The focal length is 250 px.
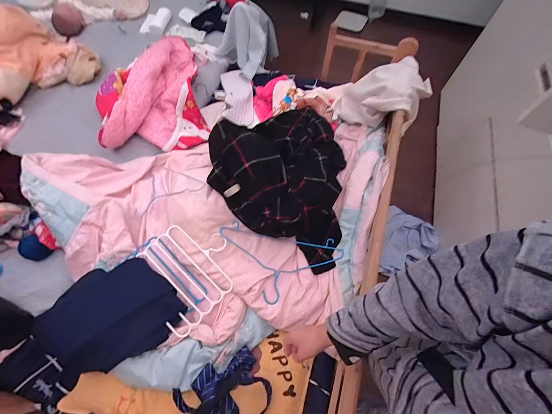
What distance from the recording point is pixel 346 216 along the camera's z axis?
868mm

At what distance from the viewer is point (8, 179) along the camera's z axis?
96.0 cm

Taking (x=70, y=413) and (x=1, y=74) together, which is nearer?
(x=70, y=413)

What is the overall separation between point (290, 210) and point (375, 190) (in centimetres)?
29.7

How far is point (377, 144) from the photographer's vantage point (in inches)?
40.30

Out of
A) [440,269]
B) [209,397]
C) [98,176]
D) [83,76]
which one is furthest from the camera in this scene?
[83,76]

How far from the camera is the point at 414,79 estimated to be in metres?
1.06

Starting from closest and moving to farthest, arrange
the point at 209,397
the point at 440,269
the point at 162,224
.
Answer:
the point at 440,269 → the point at 209,397 → the point at 162,224

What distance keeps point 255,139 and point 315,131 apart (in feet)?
1.06

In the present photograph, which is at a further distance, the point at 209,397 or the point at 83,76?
the point at 83,76

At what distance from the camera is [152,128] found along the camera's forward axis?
1130 millimetres

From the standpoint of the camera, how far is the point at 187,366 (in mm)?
710

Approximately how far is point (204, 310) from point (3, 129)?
134.7 centimetres

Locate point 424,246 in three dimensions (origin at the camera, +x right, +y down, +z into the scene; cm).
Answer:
(84.8, 22.7, 144.8)

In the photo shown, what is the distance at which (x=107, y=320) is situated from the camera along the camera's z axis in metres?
0.69

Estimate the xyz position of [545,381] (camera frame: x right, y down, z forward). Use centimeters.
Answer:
(21.1, 13.7, 19.8)

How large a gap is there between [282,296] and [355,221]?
0.35 m

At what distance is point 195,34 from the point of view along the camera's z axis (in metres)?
1.55

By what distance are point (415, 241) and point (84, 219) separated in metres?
1.57

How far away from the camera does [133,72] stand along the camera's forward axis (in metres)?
1.13

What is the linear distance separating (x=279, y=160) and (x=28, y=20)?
167.3 centimetres

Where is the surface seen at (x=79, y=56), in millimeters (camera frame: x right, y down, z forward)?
(-1021, -781, 1312)

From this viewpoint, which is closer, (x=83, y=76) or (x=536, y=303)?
(x=536, y=303)
